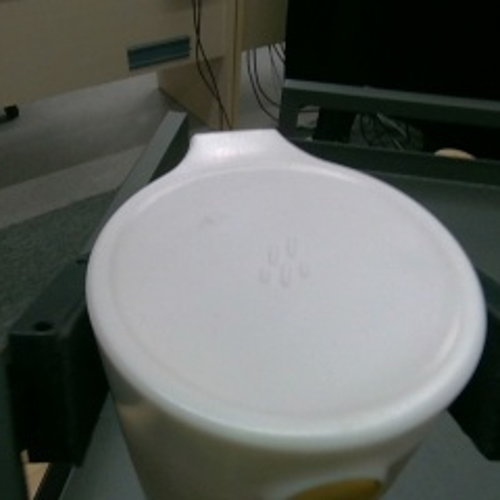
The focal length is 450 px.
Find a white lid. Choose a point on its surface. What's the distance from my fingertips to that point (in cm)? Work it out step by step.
Where the fingertips would meet: pixel (253, 280), depth ≈ 11.4 cm
White lid: pixel (284, 282), depth ≈ 7.7 cm
Ahead = object depth − fingertip depth = 7.7 − 11.4 = -3.7 cm
Right of the fingertips ≈ 0.2 cm
Down from the fingertips ≈ -0.2 cm
Straight-line distance = √(ahead² + right² + down²) = √((-3.7)² + 0.2² + (-0.2)²) = 3.7 cm
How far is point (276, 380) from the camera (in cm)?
6.5
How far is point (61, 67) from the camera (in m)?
1.34
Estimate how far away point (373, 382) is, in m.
0.07
